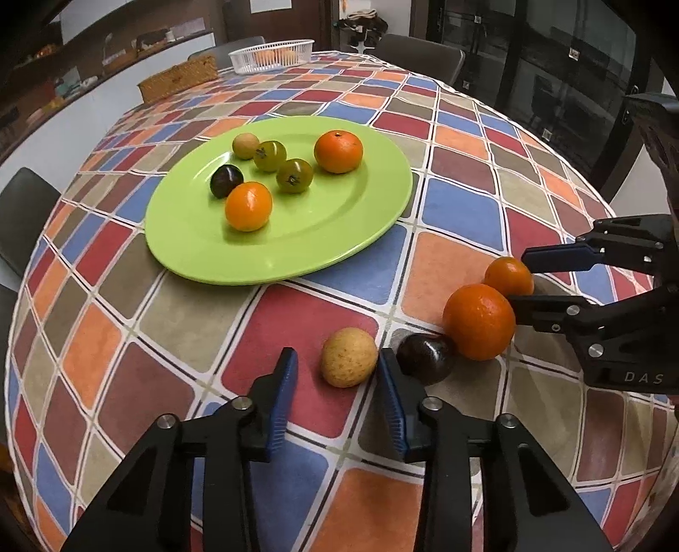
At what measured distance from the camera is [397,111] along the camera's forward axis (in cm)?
30.3

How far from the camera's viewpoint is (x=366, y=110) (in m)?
0.30

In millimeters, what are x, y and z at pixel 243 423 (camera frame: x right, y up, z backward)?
(-30, -43, -71)

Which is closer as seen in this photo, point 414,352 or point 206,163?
point 414,352

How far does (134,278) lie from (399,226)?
0.20 meters

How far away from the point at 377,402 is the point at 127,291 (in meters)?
0.19

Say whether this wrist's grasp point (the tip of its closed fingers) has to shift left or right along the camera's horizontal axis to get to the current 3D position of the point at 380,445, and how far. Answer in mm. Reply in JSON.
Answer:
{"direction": "right", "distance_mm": 21}

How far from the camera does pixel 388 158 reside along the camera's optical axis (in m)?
0.20

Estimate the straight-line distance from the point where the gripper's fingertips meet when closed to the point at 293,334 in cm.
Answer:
2.5

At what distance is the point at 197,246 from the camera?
0.15 meters

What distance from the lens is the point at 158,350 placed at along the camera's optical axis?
129mm

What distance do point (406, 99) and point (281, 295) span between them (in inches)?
15.66

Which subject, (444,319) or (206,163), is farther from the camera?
(206,163)

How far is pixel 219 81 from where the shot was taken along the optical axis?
1.663 feet

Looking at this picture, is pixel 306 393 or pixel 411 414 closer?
pixel 411 414

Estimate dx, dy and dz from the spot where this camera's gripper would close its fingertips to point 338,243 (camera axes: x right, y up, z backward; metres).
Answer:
(0.001, 0.060, -0.015)

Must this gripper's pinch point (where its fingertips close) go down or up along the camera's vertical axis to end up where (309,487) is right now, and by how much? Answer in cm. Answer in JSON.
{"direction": "down", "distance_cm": 5.8}

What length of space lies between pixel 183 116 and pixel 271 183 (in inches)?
14.49

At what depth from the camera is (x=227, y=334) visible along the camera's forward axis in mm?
136

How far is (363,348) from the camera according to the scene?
0.11 meters

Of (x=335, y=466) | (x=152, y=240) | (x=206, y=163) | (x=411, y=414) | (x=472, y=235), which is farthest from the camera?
(x=206, y=163)

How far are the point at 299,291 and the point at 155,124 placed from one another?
1.720 feet

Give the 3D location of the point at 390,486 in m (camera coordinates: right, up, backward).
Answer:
(0.025, -0.093, -0.095)

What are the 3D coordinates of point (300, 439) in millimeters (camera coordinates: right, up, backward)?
(-17, -71, -108)

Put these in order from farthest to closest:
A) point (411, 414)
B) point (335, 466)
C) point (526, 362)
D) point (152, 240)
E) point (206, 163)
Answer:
point (206, 163), point (152, 240), point (526, 362), point (335, 466), point (411, 414)

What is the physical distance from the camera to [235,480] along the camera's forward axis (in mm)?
47

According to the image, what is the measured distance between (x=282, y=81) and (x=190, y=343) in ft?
1.82
